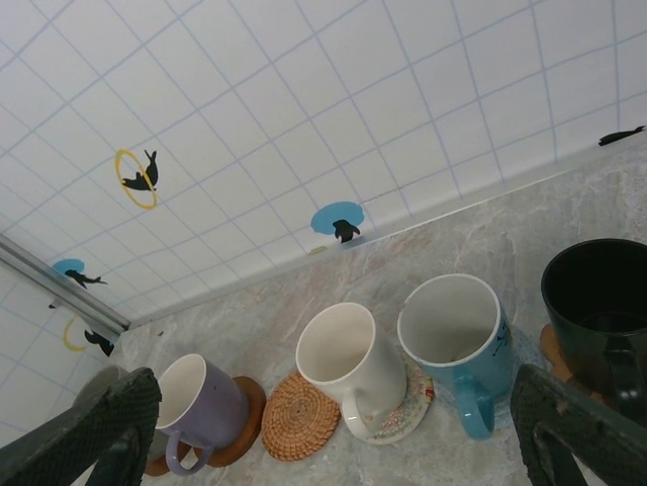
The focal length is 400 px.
Input: Working left-to-right across the frame, which of the light blue cup seen at column 452, row 323 and the black cup seen at column 593, row 284 gets handled last, the light blue cup seen at column 452, row 323 or the black cup seen at column 593, row 284?
Output: The black cup.
Input: If I push the black cup seen at column 593, row 284 from its right side, will it move away from the centre or toward the centre of the photo?
Output: Toward the centre.
Input: Pushed sideways the long way to the frame's border, which border does the light blue cup seen at column 452, row 323 hit, left or right?
Output: Left.
Input: With col = int(2 * x / width), which index would the purple cup seen at column 203, row 407 get, column 0 or column 1?
Output: Column 0.
